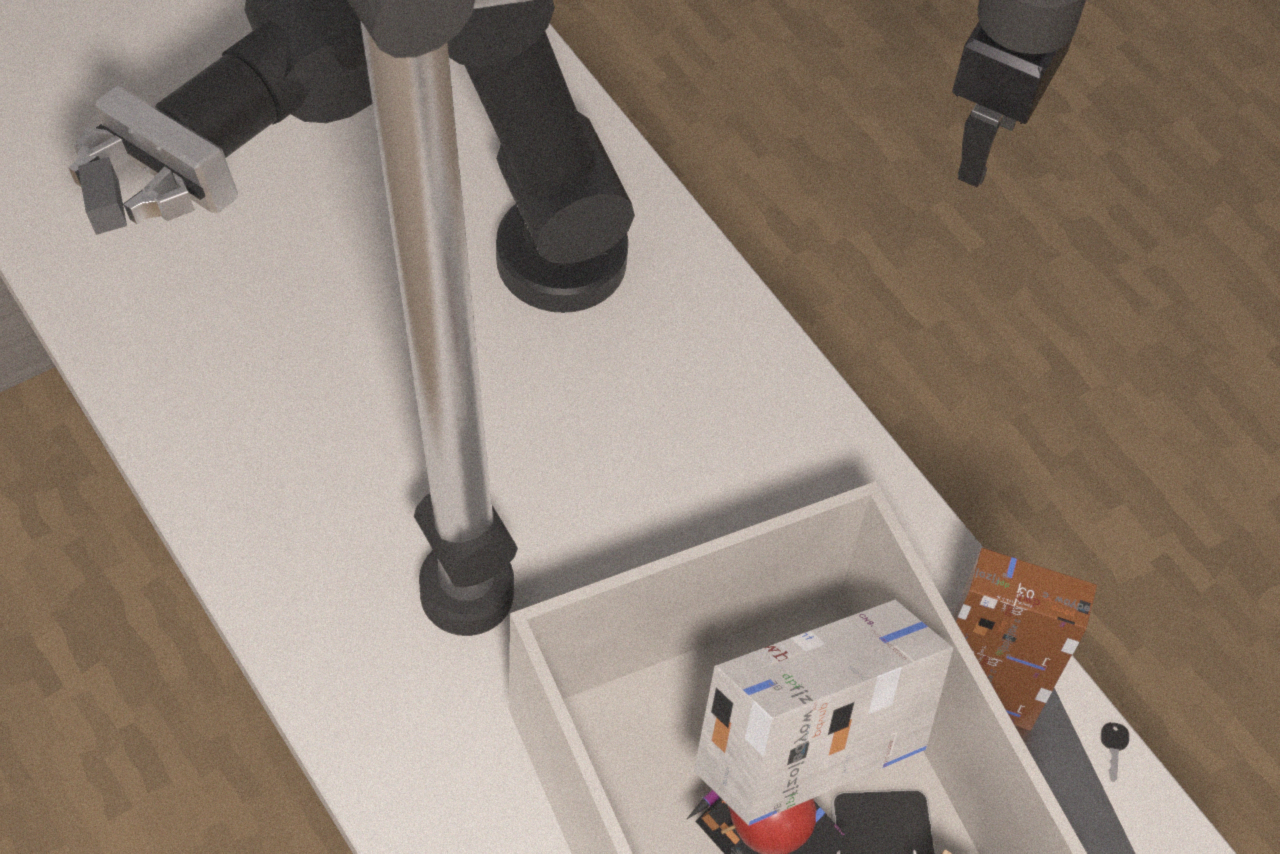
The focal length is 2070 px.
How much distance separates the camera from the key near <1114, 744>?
1.7 m
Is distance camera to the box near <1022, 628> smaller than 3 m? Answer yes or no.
yes
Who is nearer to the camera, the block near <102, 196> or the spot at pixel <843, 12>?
the block near <102, 196>
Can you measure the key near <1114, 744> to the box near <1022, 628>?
0.2 m
